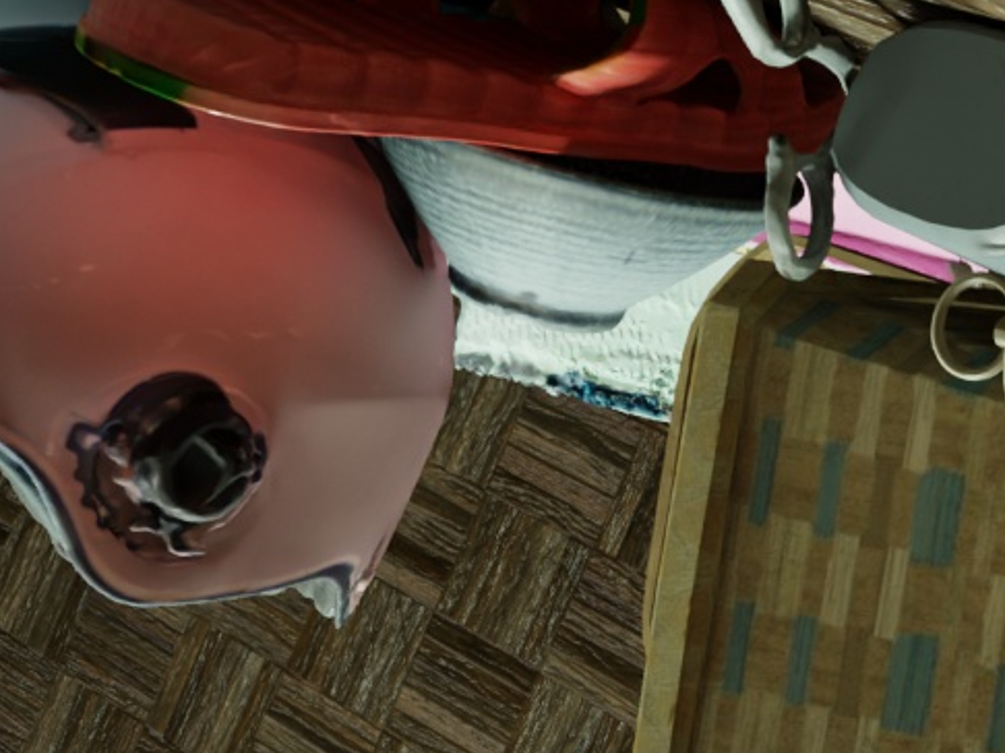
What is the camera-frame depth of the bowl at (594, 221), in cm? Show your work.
Edge pixels: (390, 167), (763, 211)
Real span across the line of sight ≈ 11.1 cm
Span in the image = √((763 - 390)² + (211 - 167)²) = 376 px
Focal length ≈ 1900 px
Distance = focal length · real span / span in the image = 1900 · 11.1 / 376 = 56.1 cm
